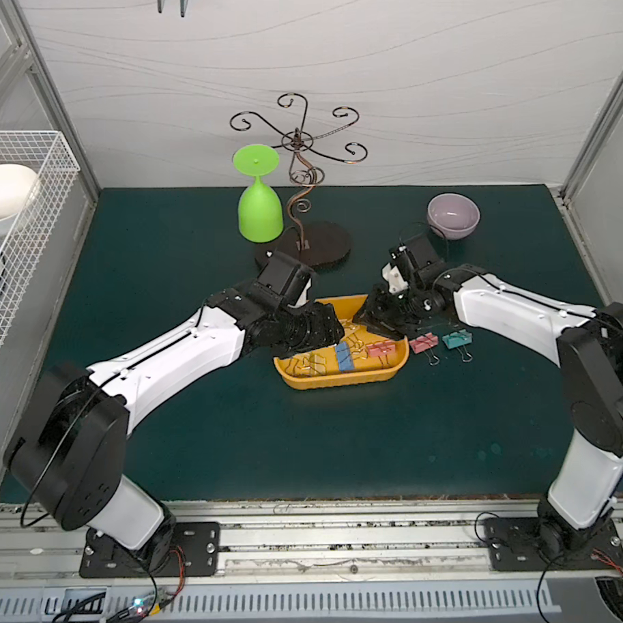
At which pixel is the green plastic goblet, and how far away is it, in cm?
(261, 216), 88.5 cm
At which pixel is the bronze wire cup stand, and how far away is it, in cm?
(305, 172), 94.8 cm
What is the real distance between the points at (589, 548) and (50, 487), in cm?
70.1
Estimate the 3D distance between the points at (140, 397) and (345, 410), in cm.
51.6
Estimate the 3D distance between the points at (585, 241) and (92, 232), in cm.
118.0
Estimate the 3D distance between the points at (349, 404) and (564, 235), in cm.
66.2
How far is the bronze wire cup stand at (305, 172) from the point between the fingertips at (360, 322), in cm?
30.1
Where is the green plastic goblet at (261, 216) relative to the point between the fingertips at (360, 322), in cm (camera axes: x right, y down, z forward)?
-18.1, -19.5, -4.6
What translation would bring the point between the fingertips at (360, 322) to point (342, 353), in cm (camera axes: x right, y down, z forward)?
-3.4, 6.2, 1.3
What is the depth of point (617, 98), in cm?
105.1
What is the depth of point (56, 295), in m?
1.096
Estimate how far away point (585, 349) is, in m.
0.497
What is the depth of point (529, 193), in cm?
122.4
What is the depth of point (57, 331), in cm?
99.1
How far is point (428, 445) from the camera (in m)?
0.854
